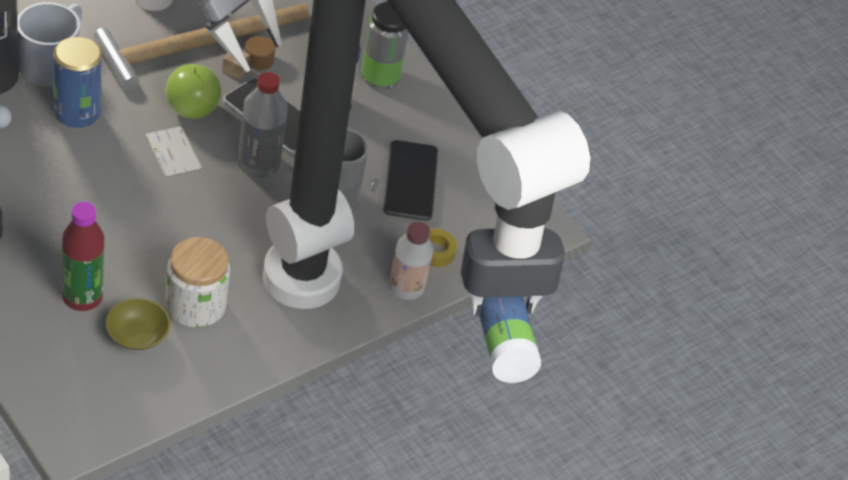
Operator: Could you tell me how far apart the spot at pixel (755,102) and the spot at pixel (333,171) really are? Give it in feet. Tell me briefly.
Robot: approx 6.2 ft
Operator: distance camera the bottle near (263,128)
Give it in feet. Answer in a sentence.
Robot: It's roughly 8.4 ft from the lens.
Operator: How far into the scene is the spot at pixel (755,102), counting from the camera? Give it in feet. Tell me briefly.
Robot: Depth: 13.2 ft.
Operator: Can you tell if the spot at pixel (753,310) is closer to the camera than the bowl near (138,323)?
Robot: no
